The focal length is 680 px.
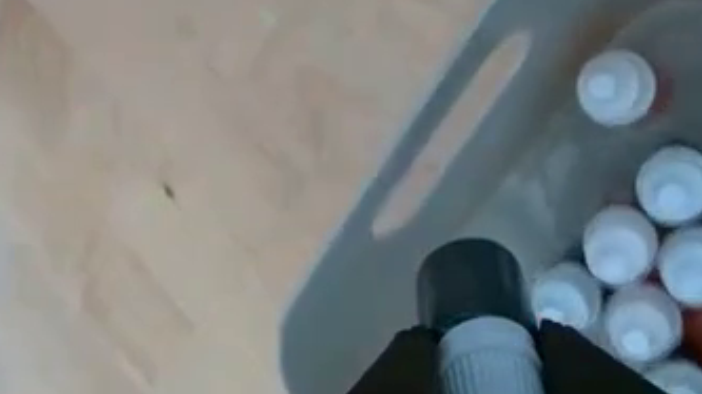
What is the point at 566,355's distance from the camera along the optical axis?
3.51 inches

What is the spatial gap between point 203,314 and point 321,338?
8.2 centimetres

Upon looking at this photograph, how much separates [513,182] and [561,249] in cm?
2.5

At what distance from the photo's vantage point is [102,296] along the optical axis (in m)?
0.309

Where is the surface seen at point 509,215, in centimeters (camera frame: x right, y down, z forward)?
(4.9, 0.6, 20.7)

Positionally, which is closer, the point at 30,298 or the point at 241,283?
the point at 241,283

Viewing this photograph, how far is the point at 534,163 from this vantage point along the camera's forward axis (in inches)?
7.92

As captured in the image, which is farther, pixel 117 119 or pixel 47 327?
pixel 47 327

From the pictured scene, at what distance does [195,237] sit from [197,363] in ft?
0.173

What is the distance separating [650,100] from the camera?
170 millimetres

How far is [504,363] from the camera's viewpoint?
8.8cm

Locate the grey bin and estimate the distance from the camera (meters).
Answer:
(433, 156), 0.218 meters

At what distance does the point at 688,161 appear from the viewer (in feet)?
0.540

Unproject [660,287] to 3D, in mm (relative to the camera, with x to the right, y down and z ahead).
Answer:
(82, 24, 173)

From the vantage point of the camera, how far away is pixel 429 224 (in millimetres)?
218

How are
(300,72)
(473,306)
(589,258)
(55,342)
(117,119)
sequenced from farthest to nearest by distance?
1. (55,342)
2. (117,119)
3. (300,72)
4. (589,258)
5. (473,306)

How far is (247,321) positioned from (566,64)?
0.152m

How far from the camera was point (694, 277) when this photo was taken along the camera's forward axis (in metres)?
0.165
